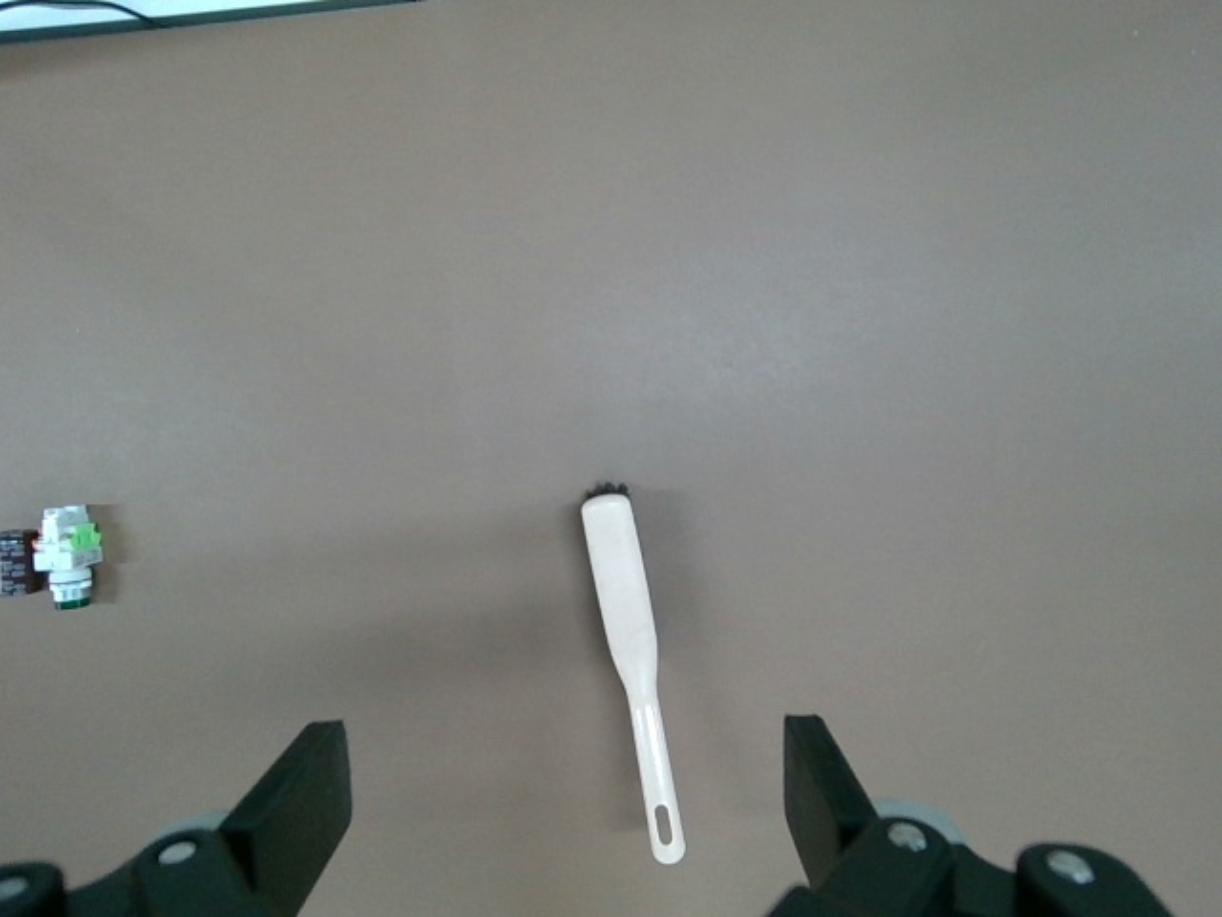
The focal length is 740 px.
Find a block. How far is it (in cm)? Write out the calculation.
Position in the image: (12, 566)
Opposite edges: (22, 530), (22, 595)
Size in the image = 595 − 530 = 65 px
Real size ≈ 5.5 cm
Distance = focal length × real size / size in the image = 740 × 5.5 / 65 = 62.6 cm
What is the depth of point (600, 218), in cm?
58.8
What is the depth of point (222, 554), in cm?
61.4
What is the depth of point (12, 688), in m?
0.626
